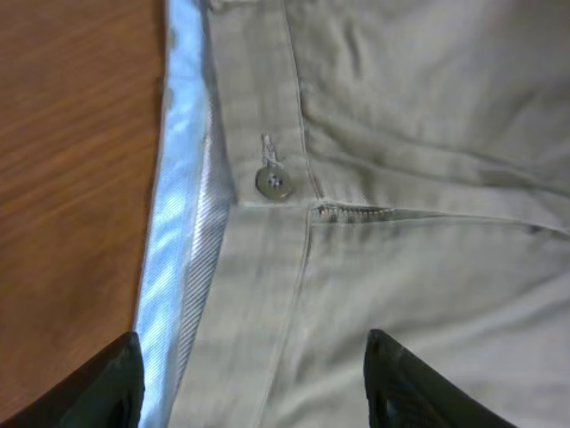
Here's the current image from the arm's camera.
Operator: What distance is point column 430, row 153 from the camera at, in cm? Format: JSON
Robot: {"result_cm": 19.6}
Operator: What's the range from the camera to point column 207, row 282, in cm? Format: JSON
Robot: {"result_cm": 17.0}
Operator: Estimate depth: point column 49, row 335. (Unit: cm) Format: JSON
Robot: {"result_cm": 15.6}
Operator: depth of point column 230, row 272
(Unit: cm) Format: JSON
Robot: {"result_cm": 17.2}
